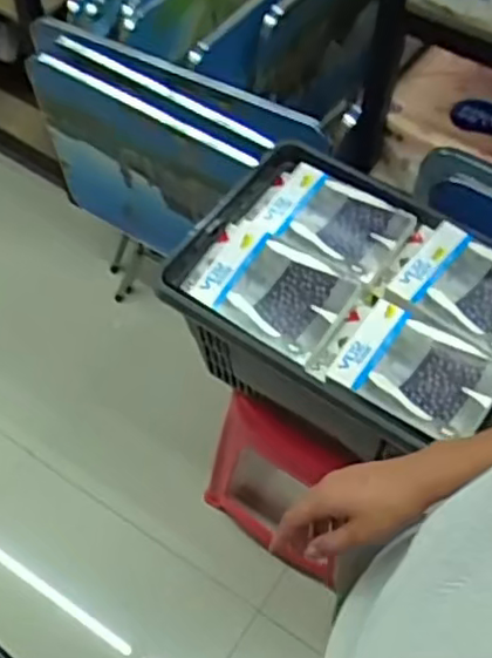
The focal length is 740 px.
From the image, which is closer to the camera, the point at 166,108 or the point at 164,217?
the point at 166,108

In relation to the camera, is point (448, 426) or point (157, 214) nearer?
point (448, 426)

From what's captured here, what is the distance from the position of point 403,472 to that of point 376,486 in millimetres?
25

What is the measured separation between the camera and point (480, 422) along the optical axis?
85.0 centimetres

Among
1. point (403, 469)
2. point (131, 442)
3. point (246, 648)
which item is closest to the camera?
point (403, 469)

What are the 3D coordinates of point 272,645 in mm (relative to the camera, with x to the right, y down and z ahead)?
(55, 658, 1481)

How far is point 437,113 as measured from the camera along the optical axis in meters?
1.348

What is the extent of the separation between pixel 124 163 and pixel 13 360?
712 mm

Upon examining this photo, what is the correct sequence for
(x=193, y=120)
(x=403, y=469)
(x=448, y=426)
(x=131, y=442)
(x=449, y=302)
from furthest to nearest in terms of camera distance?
(x=131, y=442) > (x=193, y=120) > (x=449, y=302) > (x=448, y=426) > (x=403, y=469)

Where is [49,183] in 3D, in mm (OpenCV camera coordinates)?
(-550, -401, 2105)

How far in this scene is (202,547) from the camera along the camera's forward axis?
1.549m

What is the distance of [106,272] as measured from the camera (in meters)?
1.968

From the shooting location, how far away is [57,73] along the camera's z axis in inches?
52.69

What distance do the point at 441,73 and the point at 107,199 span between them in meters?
0.710

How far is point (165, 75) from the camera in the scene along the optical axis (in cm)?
134.3

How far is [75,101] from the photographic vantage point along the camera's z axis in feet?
4.469

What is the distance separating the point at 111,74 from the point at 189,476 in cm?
92.6

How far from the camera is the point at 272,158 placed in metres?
1.115

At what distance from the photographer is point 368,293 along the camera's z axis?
1003mm

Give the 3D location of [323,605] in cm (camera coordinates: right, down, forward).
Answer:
(15.9, 56.7, 146.8)

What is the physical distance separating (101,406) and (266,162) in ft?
3.121

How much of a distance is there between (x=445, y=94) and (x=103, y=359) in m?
1.021
